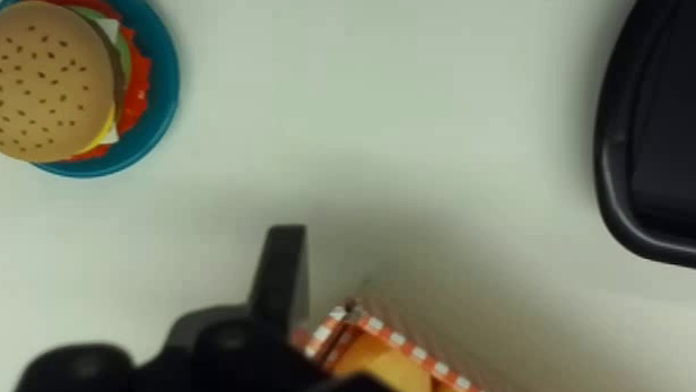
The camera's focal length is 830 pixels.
Query: Order the point at (192, 14) and the toy burger at pixel (42, 84) by distance to the camera: which is closest?
Result: The toy burger at pixel (42, 84).
Query: What's the straight distance from the toy burger at pixel (42, 84) over to the point at (498, 364)? In inches, please.
Result: 10.5 inches.
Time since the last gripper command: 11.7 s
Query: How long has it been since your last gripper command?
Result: 11.7 seconds
Query: How far apart are the box at pixel (419, 354) and the point at (192, 14) in real space, point to point? In inches, please.
Result: 7.8 inches.
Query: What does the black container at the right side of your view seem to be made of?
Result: Black plastic
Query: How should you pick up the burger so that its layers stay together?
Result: Grip it gently and keep it level
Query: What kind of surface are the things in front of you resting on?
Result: They are on a plain, pale, smooth surface.
